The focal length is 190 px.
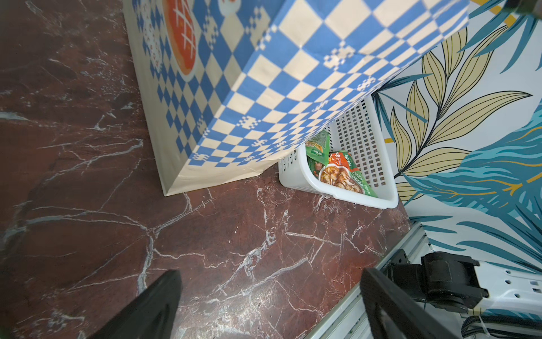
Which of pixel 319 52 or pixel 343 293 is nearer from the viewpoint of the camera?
pixel 319 52

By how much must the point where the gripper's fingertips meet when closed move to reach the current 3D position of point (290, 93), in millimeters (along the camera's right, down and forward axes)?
(11, -88, 5)

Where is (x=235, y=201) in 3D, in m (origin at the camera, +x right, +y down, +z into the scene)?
(-0.054, 0.048, 0.293)

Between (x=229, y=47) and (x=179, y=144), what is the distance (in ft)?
0.33

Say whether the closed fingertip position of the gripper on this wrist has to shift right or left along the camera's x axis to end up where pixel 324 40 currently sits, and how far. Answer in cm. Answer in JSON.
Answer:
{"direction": "right", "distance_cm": 2.1}

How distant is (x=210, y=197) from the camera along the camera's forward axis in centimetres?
27.3

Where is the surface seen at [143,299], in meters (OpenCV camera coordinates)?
(-0.048, 0.047, 0.072)

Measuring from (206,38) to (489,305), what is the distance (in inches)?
21.09

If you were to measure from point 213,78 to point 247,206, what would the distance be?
8.83 inches

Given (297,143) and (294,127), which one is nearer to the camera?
(294,127)

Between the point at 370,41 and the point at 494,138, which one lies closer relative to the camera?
the point at 370,41

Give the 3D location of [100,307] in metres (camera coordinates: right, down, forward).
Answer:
(-0.161, 0.123, 0.179)

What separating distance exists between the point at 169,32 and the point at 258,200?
239mm

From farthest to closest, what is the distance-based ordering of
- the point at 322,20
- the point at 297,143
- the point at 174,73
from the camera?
the point at 297,143, the point at 174,73, the point at 322,20

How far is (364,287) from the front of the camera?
9.3 cm

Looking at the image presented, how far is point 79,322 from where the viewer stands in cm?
16.9

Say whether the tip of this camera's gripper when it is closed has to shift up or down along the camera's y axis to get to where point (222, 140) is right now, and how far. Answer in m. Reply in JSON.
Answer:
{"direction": "up", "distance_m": 0.069}

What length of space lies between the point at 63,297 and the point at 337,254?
387 mm

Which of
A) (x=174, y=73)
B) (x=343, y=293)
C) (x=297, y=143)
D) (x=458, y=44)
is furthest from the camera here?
(x=458, y=44)

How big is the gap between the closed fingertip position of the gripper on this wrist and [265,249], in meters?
0.21

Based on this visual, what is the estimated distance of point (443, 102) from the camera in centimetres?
58.2

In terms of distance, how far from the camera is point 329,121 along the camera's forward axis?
0.18 m

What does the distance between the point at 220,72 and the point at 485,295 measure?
1.661 feet

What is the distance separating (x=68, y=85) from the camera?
0.22m

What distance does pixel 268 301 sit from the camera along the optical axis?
0.892ft

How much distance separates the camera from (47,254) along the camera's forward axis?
17.1 centimetres

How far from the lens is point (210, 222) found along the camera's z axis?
0.26 meters
